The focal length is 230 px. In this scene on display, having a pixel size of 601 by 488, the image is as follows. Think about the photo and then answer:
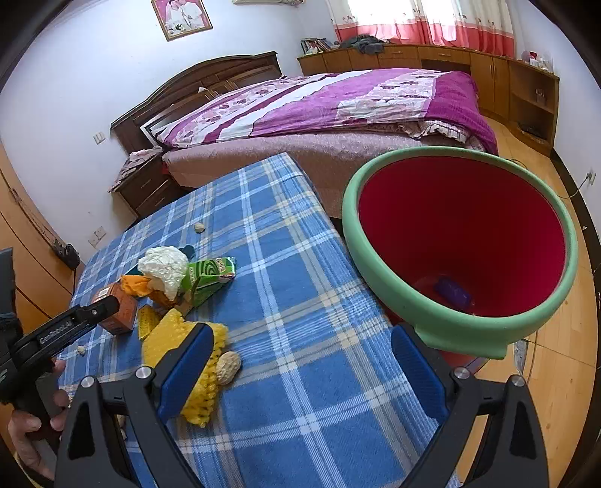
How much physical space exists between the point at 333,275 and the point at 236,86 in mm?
2585

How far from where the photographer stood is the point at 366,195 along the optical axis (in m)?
0.225

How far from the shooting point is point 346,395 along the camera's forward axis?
131mm

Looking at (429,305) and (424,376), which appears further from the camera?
(429,305)

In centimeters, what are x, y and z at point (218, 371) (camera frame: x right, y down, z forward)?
(-6.1, 8.1, 14.9)

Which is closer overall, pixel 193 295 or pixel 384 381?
pixel 384 381

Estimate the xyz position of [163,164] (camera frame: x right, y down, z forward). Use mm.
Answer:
(-1047, -733, 1414)

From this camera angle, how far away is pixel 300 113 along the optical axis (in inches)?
28.66

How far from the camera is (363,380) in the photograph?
0.440 ft

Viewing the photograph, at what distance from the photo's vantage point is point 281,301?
193 millimetres

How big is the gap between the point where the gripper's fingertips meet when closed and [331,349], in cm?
4.2

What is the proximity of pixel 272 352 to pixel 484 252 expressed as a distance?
331 mm

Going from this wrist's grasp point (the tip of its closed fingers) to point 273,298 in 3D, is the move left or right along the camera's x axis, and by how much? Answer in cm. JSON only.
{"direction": "left", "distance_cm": 2.5}

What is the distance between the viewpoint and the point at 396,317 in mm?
158

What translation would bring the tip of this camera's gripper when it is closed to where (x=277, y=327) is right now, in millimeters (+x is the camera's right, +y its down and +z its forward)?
(-21, 17, 48)

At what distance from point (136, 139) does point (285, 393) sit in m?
2.168

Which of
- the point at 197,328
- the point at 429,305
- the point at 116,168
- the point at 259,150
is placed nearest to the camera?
the point at 197,328

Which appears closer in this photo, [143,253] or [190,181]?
[143,253]

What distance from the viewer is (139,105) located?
1.249 m

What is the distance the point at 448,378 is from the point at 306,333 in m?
0.117

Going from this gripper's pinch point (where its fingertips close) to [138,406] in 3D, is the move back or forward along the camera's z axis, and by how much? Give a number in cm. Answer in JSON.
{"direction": "back", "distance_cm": 8.1}

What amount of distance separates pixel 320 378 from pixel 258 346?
56 mm

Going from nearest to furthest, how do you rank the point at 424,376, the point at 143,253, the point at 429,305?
the point at 424,376 < the point at 429,305 < the point at 143,253

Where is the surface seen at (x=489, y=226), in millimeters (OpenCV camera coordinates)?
(267, -50, 245)

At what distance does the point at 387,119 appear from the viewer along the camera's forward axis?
1.716 ft

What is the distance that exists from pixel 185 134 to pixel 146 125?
479 mm

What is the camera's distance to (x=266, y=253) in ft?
0.777
